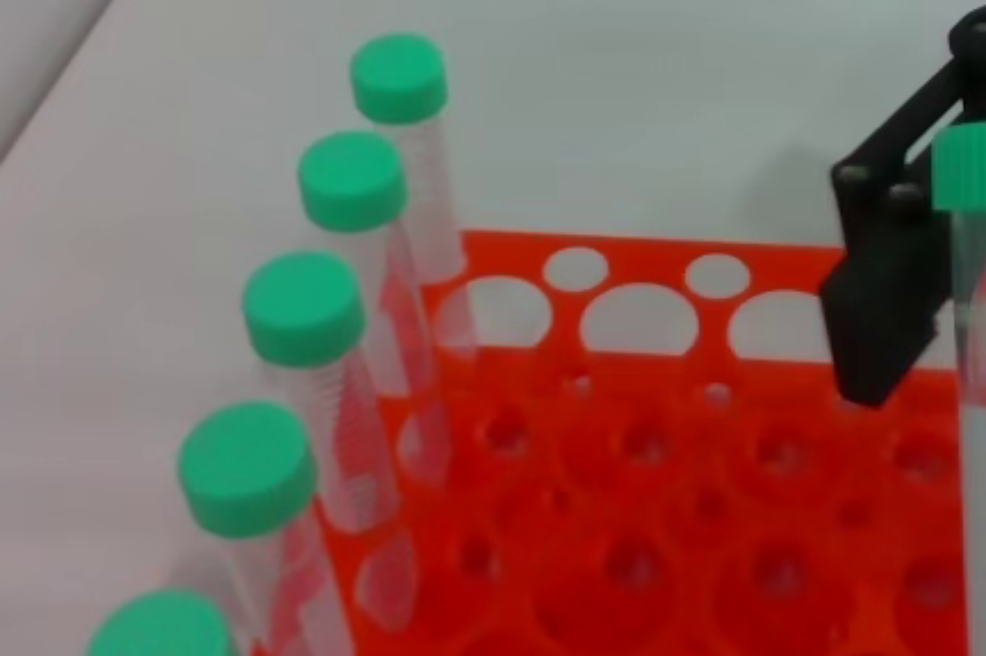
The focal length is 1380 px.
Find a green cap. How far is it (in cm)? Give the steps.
Position in the image: (244, 461)
Endpoints: (226, 408), (267, 531)
Span in the image = sqrt((267 - 226)^2 + (531 - 408)^2) = 130 px
Physical span: about 2.3 cm
Distance from the camera = focal length * physical span / span in the image = 1380 * 2.3 / 130 = 24.4 cm
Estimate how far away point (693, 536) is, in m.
0.320
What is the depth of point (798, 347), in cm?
40.6
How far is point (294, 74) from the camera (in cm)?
50.7
